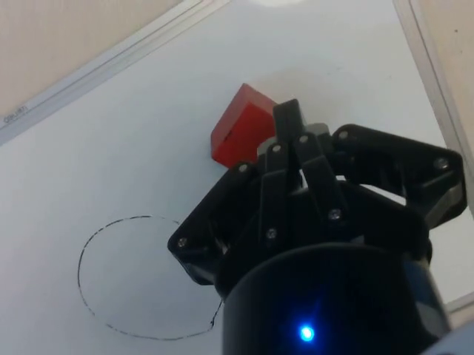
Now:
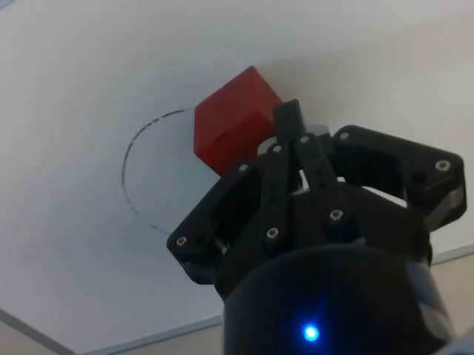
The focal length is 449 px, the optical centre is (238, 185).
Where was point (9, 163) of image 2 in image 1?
[7, 267]
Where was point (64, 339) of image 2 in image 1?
out of view
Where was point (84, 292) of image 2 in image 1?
out of view
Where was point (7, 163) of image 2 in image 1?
[5, 268]
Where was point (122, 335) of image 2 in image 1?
out of view
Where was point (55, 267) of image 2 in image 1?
out of view
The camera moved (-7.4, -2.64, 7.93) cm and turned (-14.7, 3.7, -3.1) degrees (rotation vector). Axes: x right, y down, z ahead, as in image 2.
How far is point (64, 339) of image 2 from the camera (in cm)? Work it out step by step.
In image 1: out of view, so can't triangulate
Estimated depth ≈ 51.3 cm
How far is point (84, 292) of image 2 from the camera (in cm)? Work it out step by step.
In image 1: out of view, so can't triangulate
Estimated depth ≈ 44.6 cm
